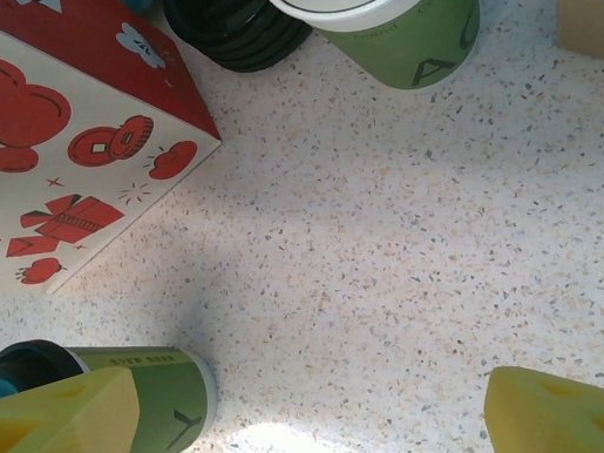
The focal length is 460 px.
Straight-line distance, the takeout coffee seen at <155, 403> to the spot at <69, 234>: 15 centimeters.
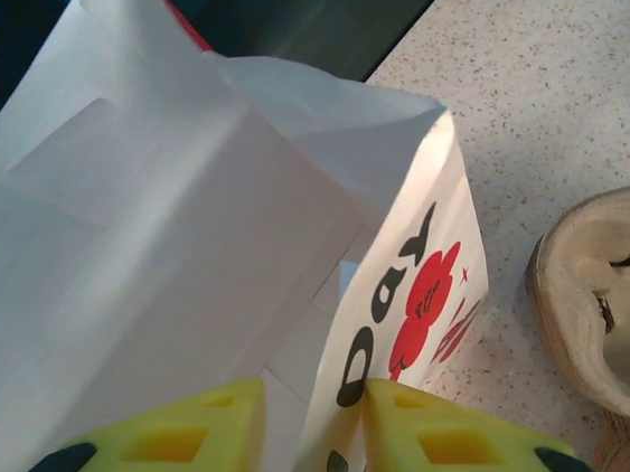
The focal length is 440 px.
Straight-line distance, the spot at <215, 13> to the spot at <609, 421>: 31 centimeters.
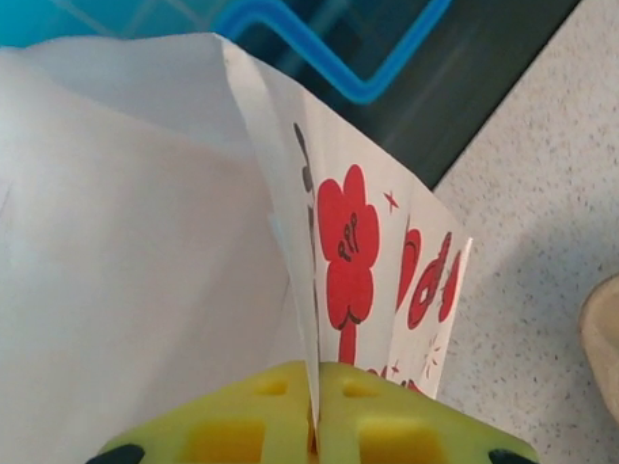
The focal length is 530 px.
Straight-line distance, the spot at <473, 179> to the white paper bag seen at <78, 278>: 39 centimeters.
